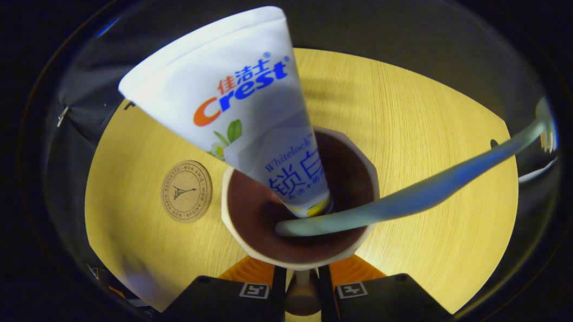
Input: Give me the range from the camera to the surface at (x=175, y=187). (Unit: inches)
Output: About 8.1 in.
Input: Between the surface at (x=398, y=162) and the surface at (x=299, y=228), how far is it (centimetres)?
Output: About 16.2 cm.
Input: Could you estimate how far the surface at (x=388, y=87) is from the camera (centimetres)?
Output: About 22.6 cm.
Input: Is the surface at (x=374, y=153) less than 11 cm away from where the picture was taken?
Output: No.
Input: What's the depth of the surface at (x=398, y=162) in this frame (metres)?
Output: About 0.181 m.
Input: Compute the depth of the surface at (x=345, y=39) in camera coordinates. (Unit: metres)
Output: About 0.218 m.
